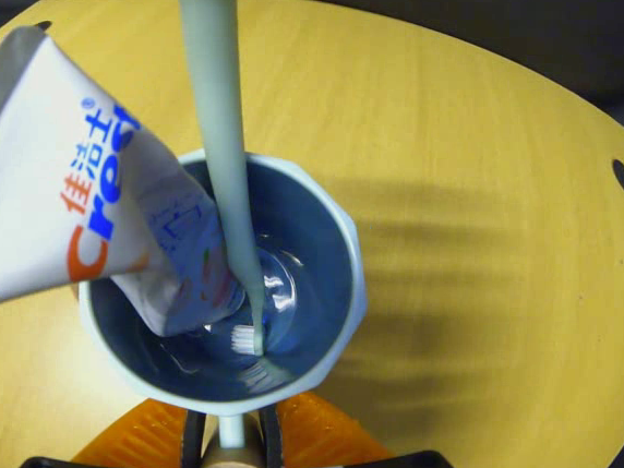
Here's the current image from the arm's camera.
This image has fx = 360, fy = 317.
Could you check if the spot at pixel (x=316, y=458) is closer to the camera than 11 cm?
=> Yes.
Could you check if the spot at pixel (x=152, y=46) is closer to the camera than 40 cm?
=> Yes.
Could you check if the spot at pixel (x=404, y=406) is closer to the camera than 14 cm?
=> No.
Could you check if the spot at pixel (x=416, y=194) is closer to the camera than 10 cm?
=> No.
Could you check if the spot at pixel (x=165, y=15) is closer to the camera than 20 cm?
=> No.
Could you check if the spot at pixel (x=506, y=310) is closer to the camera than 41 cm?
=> Yes.
